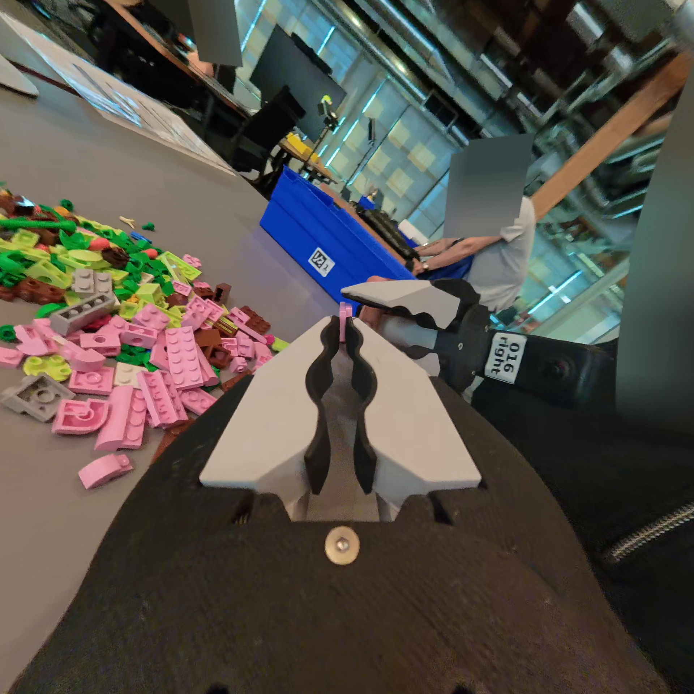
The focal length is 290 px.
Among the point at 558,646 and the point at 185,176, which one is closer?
the point at 558,646

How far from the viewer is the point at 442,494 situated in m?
0.062

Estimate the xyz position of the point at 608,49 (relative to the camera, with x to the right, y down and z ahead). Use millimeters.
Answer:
(1990, -2265, 2219)

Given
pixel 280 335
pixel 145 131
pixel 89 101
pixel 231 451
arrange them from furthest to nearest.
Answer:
pixel 145 131
pixel 89 101
pixel 280 335
pixel 231 451

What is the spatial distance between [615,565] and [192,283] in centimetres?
34.9

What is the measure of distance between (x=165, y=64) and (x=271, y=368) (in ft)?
9.219

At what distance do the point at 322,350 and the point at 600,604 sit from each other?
0.088 m

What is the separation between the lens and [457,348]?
0.224m

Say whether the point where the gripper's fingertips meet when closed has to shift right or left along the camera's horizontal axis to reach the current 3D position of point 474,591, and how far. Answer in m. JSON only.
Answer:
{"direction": "right", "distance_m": 0.020}

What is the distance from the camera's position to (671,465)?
175 mm

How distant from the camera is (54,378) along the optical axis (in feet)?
0.442

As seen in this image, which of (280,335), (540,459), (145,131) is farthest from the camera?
(145,131)

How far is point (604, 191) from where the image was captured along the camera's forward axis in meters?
3.202

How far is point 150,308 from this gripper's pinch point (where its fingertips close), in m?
0.127

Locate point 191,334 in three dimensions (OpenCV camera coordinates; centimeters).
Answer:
(-10.3, -0.8, 19.2)

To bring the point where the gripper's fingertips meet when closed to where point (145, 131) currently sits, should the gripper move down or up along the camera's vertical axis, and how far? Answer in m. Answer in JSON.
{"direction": "up", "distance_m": 0.320}

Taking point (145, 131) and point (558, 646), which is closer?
point (558, 646)

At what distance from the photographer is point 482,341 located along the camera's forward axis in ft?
0.807

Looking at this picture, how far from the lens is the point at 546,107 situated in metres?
3.473

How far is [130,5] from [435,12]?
345.8 cm

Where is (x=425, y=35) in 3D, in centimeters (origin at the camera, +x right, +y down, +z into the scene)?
(103.6, -412.4, 385.6)

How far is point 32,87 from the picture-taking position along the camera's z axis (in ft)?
1.004

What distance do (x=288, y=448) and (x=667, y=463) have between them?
0.784 feet

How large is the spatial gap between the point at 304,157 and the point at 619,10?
299.1 centimetres

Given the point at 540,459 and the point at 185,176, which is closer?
the point at 540,459

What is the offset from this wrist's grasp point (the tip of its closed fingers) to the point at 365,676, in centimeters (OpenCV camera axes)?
(0.2, 5.7, -11.5)

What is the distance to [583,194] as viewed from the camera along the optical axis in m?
3.325
